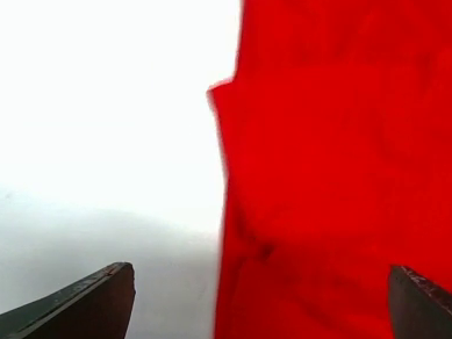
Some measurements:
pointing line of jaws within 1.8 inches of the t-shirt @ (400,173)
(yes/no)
no

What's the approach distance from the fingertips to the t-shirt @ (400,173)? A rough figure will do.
12 centimeters

